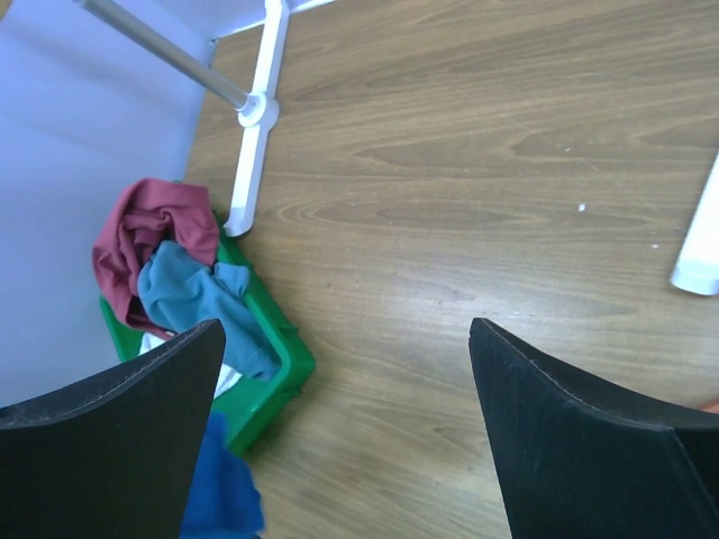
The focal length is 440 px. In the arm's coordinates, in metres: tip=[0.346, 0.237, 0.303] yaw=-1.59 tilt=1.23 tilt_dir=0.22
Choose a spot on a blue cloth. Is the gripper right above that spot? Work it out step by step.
Blue cloth: at (181, 292)
Going straight down, the gripper lands at: (541, 371)
Gap right in the image ~ -0.360 m
Gap up in the image ~ 0.098 m
Image right, in the arm's axes = (cos(yaw), sin(yaw)) = (cos(-1.59), sin(-1.59)) = (-0.019, -1.000)
Image up, in the arm's axes = (-sin(yaw), cos(yaw)) = (1.000, -0.019)
Move = gap right * image right + gap up * image up = -0.360 * (-0.019, -1.000) + 0.098 * (1.000, -0.019) = (0.105, 0.358) m
Target = tip + move = (0.346, 0.237) + (0.105, 0.358) = (0.451, 0.595) m
Distance to move = sqrt(0.105**2 + 0.358**2) = 0.373 m
Lined up (within 0.02 m)? 0.373 >= 0.02, so no
